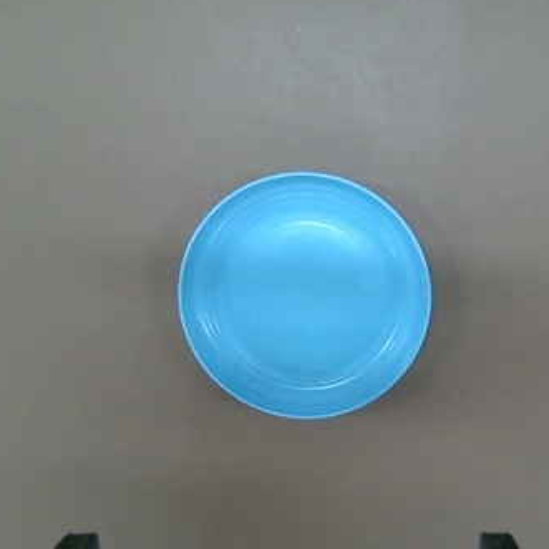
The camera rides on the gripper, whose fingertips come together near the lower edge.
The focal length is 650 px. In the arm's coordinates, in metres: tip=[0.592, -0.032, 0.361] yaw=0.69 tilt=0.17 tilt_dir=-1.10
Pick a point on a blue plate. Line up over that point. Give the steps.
Blue plate: at (302, 276)
Spot straight below the gripper: (334, 266)
Error right in the image ≈ -0.026 m
Error up in the image ≈ -0.007 m
Image right, in the arm's axes = (cos(yaw), sin(yaw)) = (cos(0.69), sin(0.69)) = (0.771, 0.637)
Image up, in the arm's axes = (-sin(yaw), cos(yaw)) = (-0.637, 0.771)
Move = error right × image right + error up × image up = -0.026 × (0.771, 0.637) + (-0.007) × (-0.637, 0.771) = (-0.016, -0.022) m
Target = tip + move = (0.592, -0.032) + (-0.016, -0.022) = (0.576, -0.054) m
Length of the move = √((-0.016)² + (-0.022)²) = 0.027 m
Lined up before the move (within 0.02 m)? 0.027 ≥ 0.02, so no
